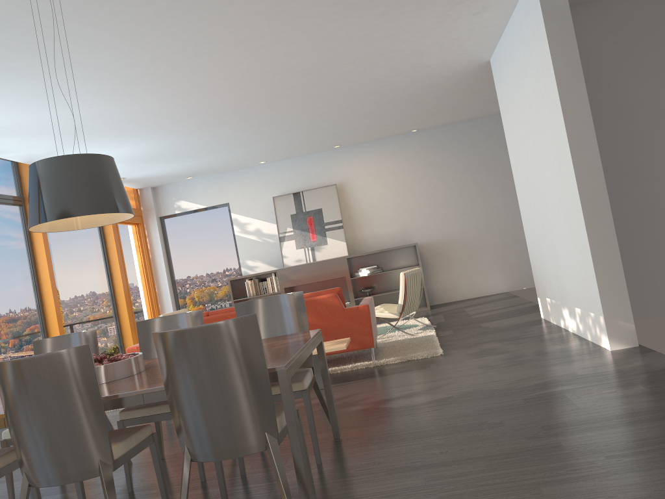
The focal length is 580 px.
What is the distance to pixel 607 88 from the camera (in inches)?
222

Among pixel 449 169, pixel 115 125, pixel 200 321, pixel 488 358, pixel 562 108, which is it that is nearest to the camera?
pixel 200 321

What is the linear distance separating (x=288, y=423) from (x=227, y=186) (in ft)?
28.7

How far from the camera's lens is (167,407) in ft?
11.2

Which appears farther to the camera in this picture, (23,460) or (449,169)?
(449,169)

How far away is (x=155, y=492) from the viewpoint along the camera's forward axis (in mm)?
3338

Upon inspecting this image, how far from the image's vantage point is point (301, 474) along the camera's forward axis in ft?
8.30

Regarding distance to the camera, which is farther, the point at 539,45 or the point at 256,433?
the point at 539,45

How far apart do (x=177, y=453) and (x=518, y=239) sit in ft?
25.6

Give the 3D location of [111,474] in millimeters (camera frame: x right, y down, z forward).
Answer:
(-979, 1018, 2549)

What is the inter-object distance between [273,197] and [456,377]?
658 centimetres

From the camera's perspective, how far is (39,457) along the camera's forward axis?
8.20 ft

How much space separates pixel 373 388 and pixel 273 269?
6.13 metres

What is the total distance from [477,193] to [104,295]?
21.7 ft

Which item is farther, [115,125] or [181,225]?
[181,225]

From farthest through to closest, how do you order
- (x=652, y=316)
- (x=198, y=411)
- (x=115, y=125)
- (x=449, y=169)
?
(x=449, y=169) → (x=115, y=125) → (x=652, y=316) → (x=198, y=411)

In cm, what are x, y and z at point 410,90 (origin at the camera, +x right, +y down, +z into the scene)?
(103, -203, 762)

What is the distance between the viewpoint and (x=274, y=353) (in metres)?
2.99

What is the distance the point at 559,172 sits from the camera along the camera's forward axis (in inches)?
199

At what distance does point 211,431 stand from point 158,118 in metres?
5.13

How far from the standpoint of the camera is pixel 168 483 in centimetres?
345

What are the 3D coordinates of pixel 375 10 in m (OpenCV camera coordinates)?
(0.37, -1.99, 4.90)

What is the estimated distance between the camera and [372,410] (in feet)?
13.8
